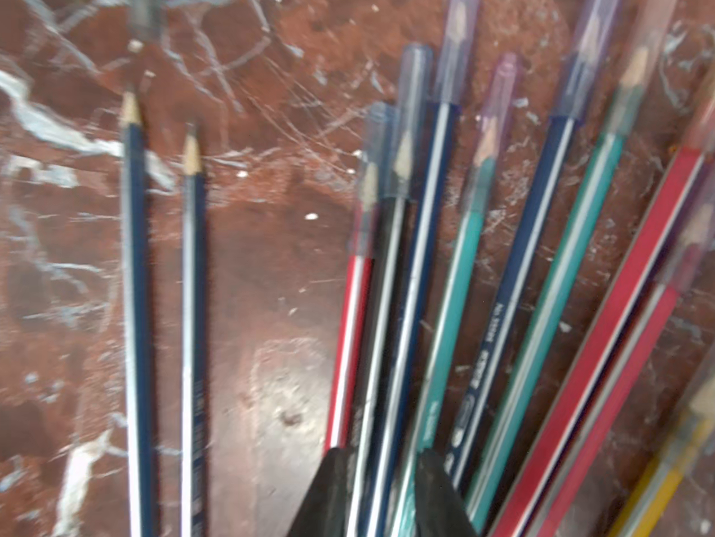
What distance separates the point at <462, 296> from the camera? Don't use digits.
twelve centimetres
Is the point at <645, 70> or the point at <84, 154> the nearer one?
the point at <645, 70>
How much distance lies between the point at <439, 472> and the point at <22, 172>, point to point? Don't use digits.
nineteen centimetres
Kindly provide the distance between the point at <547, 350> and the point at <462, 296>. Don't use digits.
three centimetres
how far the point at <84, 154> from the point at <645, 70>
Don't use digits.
twenty centimetres
